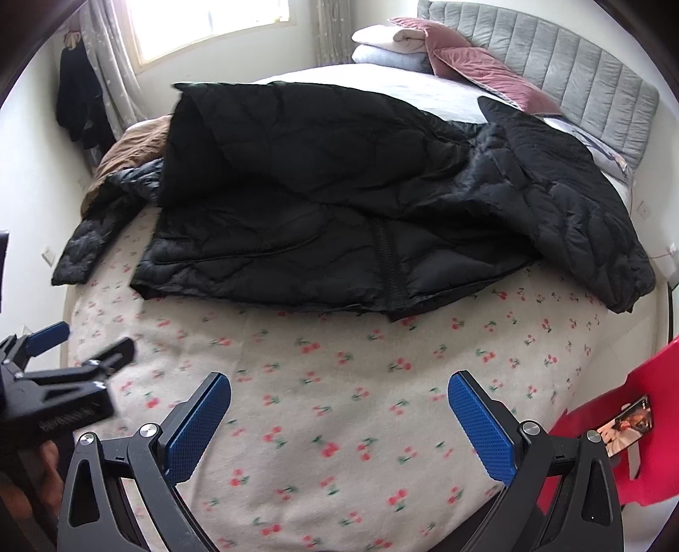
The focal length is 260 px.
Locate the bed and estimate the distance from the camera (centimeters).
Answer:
[339, 424], 18.0 centimeters

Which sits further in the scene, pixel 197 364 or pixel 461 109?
pixel 461 109

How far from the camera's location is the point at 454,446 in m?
0.165

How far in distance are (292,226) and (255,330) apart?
0.108 metres

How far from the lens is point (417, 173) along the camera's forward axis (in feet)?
0.894

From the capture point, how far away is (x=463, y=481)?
14.7cm

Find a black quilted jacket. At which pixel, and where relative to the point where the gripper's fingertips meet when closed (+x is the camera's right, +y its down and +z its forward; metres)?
(339,191), offset (-0.003, -0.151, 0.136)

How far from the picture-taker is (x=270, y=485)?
15.1 centimetres

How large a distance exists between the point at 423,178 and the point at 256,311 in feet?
0.760

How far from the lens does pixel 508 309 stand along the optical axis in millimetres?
233

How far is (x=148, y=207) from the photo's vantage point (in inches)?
13.97

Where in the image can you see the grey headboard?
[585, 80]

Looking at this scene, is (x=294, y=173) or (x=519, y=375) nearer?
(x=519, y=375)

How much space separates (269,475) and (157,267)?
24.2cm

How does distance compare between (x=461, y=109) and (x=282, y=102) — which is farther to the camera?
(x=461, y=109)

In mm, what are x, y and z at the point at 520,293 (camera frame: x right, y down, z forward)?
(200, -5, 242)

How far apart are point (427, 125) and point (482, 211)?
0.565ft

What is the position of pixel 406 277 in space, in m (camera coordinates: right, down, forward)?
(0.059, -0.018, 0.230)

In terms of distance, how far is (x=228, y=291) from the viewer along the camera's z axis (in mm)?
228

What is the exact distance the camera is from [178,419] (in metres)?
0.067
